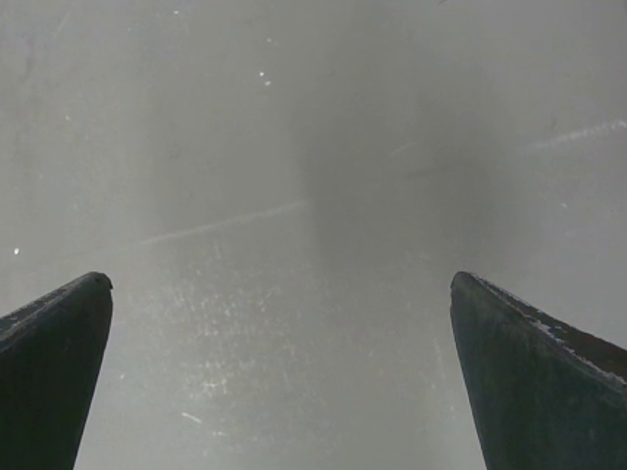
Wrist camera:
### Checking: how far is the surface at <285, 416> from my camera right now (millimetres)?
267 mm

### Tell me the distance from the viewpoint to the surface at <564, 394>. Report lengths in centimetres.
9.2 cm

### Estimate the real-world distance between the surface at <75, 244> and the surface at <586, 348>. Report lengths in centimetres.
25.9 cm

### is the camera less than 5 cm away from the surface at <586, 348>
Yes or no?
no

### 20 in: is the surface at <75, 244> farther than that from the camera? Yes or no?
no

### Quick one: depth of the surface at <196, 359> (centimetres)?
27.8 cm

